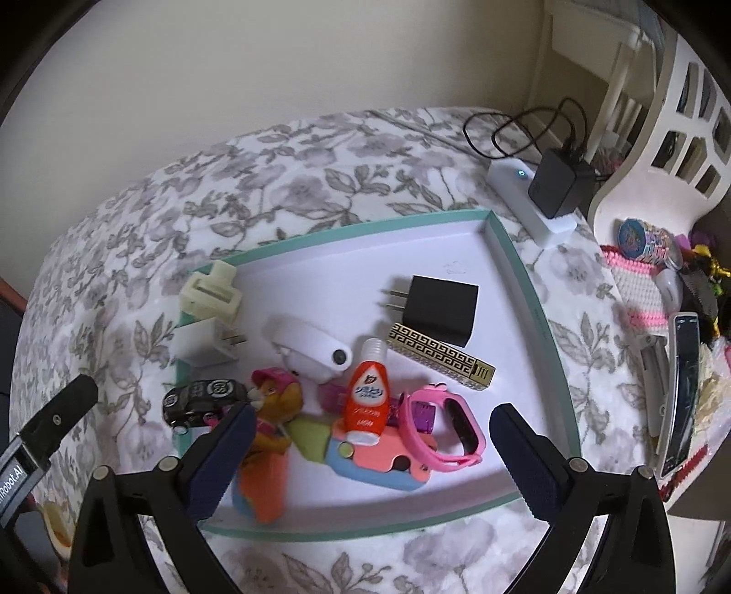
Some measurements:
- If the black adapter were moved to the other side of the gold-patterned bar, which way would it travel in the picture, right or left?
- left
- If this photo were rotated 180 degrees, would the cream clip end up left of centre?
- no
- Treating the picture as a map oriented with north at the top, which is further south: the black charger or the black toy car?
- the black toy car
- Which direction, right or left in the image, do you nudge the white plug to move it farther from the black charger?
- left
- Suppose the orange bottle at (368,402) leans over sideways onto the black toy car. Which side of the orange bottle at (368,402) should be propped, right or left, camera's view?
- left
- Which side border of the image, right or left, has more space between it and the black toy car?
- right
